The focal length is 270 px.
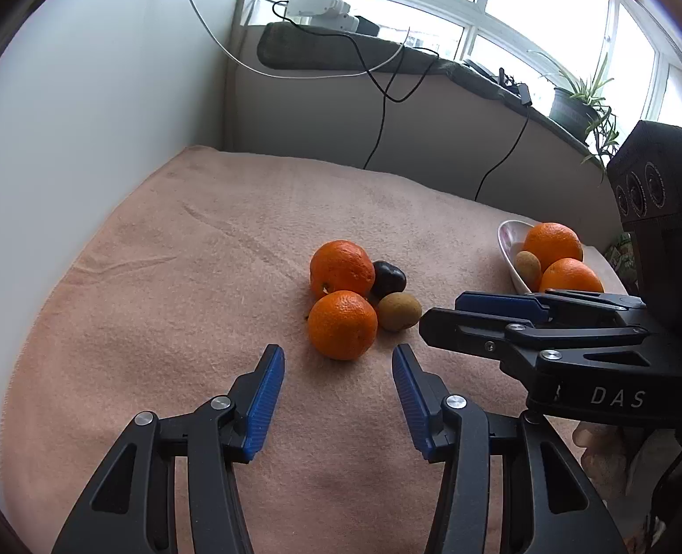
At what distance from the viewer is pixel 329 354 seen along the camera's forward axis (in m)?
0.134

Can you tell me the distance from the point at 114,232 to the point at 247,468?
0.200 m

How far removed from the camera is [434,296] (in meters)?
0.194

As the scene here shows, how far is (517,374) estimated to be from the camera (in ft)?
0.240

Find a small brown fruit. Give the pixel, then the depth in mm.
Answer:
(398, 312), 157 mm

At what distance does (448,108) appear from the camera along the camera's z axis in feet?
1.211

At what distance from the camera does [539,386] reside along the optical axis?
6.1cm

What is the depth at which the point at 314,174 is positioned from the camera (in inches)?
11.31

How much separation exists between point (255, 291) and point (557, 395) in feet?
0.529

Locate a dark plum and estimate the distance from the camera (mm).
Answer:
(387, 279), 174 mm

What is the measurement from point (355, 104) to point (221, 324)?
39.3 cm

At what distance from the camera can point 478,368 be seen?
0.503 feet

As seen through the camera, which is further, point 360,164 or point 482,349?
point 360,164

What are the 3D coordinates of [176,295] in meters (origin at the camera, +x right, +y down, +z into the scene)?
(-0.102, 0.011, 0.146)

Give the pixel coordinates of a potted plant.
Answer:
(572,102)

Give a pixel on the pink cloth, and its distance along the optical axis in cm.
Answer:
(212, 296), 15.3 cm

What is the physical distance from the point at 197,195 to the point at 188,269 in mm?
98

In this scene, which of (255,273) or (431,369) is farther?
(255,273)

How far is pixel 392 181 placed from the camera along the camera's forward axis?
31.2 centimetres

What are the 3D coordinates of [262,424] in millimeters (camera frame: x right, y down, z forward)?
(-26, 48, 77)

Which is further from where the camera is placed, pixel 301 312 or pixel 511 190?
pixel 511 190
